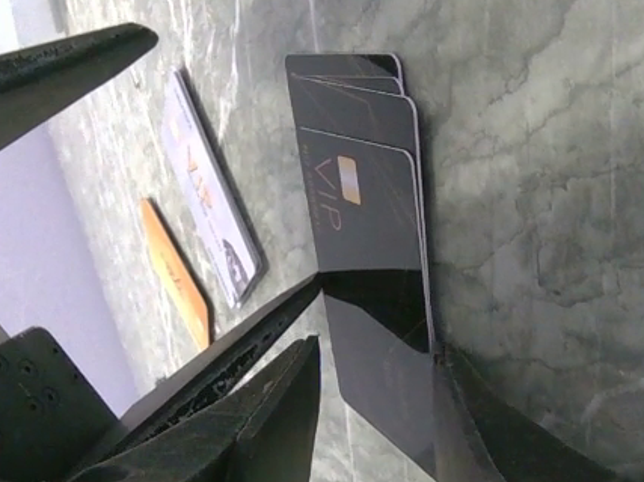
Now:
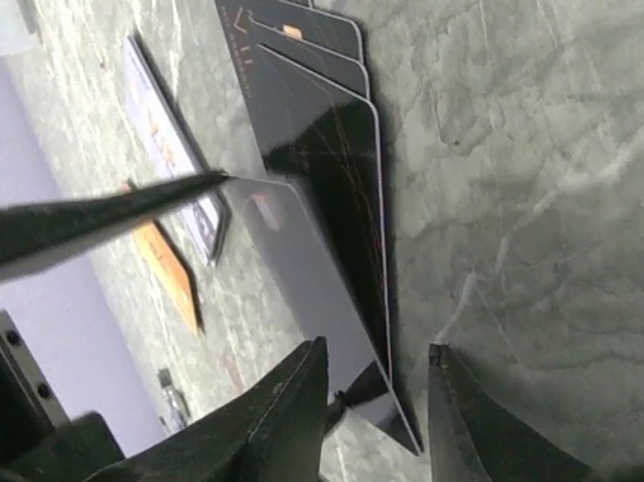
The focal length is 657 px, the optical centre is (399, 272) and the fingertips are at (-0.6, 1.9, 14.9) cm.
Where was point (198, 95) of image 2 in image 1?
[247, 148]
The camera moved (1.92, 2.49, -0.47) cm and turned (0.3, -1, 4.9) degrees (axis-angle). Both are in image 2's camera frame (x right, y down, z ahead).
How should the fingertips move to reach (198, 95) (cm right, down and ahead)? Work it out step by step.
Same point in image 1: (247, 148)
Lens distortion: small
Without the rotation = (247, 148) rotated by (-0.3, 1, -4.9) degrees = (249, 165)
Shift in y = 165 - 95 = 70 px
Pixels from centre = 165 - 272 = -107 px
Depth = (focal length × move down - pixels from centre × move ahead) / shift = (657 × 2.49 - (-107) × (-0.47)) / 70 = (1635.93 - 50.29) / 70 = 1585.64 / 70 = 22.7 cm
Right of the camera = (x - centre x) × depth / focal length = (198 - 399) × 22.7 / 657 = -6.9 cm
Down from the camera = (y - centre y) × depth / focal length = (95 - 272) × 22.7 / 657 = -6.1 cm
From the fingertips = (right, down, depth) - fingertips = (-6.9, -6.1, 22.7) - (-0.6, 1.9, 14.9) = (-6.3, -8.0, 7.8) cm
Would closing now pinch that exact spot? no
